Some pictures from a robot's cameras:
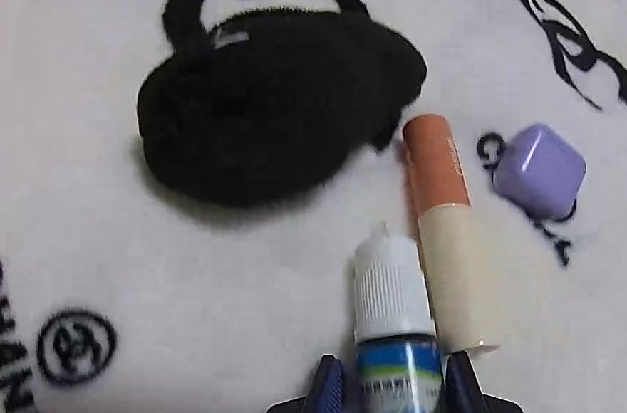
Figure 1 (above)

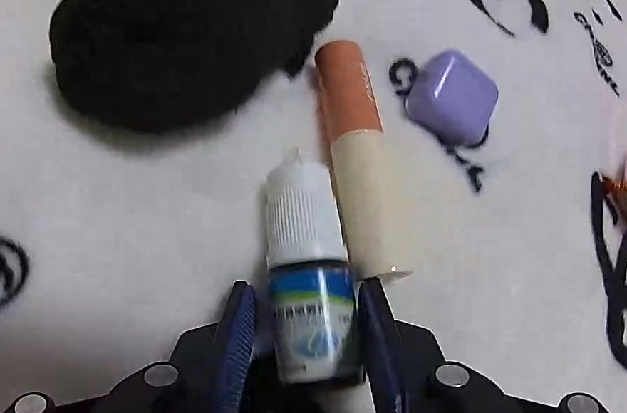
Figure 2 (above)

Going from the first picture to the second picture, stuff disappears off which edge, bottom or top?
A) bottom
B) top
B) top
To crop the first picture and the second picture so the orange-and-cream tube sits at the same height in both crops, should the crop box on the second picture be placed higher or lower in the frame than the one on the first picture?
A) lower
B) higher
B) higher
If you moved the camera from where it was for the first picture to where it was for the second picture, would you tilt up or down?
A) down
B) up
A) down
